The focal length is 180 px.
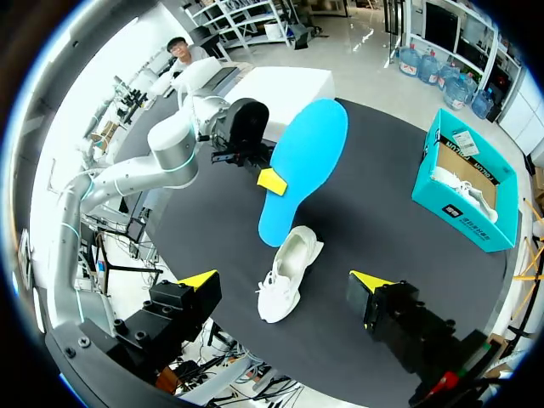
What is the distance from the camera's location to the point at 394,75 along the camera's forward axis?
146.1cm

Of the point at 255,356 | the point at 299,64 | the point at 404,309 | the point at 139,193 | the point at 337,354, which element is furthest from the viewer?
the point at 299,64

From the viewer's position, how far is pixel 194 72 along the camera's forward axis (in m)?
0.902

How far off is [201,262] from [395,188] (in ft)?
2.308

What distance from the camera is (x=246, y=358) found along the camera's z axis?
78.7 centimetres

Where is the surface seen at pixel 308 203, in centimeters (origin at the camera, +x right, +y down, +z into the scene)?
(7.3, -1.7, 53.2)

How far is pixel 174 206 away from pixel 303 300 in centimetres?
67.0

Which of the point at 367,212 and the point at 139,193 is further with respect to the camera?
the point at 139,193

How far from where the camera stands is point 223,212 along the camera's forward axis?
0.616 meters

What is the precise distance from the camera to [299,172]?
0.224 m

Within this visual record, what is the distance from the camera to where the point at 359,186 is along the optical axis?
0.500 meters

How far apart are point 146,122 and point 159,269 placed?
5.293ft

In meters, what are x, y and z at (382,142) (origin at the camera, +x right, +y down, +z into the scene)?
(0.333, -0.228, 0.511)

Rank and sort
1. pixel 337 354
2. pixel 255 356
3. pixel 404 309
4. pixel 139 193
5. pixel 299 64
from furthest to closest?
pixel 299 64
pixel 139 193
pixel 255 356
pixel 337 354
pixel 404 309

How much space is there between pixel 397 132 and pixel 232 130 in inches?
22.32

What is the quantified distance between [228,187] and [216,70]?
111.2cm

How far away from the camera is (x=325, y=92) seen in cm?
51.6

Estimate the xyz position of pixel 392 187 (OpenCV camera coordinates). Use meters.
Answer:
(0.325, -0.066, 0.468)

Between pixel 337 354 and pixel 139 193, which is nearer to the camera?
pixel 337 354

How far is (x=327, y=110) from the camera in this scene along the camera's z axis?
0.562ft

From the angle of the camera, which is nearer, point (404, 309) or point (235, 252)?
point (404, 309)

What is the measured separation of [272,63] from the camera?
7.015ft

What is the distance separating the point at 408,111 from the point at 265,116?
1.868 metres
